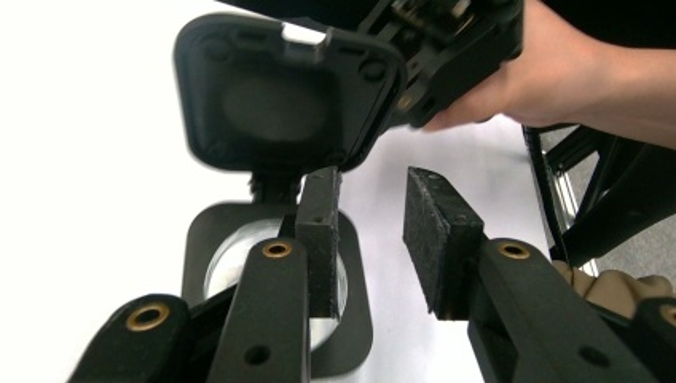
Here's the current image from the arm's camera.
the black lid est. width: 72mm.
the black lid distance to camera: 118mm.
